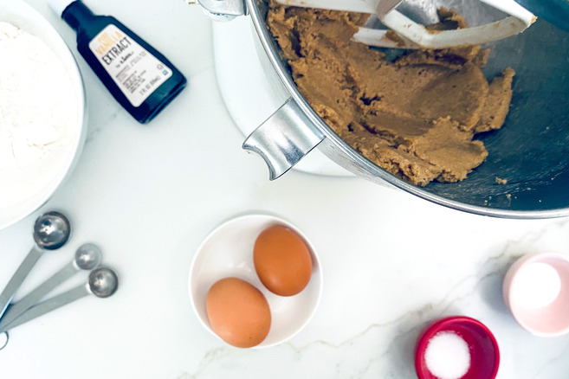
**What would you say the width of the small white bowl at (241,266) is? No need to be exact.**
10cm

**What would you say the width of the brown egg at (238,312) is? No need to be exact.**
4cm

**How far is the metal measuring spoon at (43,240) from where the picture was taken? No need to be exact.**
43cm

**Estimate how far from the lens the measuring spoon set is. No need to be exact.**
43cm

